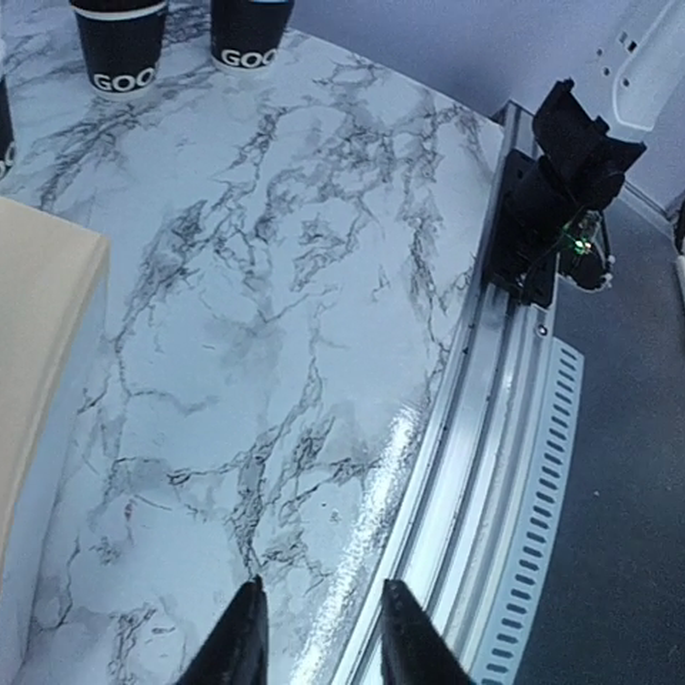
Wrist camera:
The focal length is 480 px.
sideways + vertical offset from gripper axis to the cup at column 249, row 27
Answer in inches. 2.6 left / 7.9 up
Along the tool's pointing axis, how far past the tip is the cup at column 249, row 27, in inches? 15.1
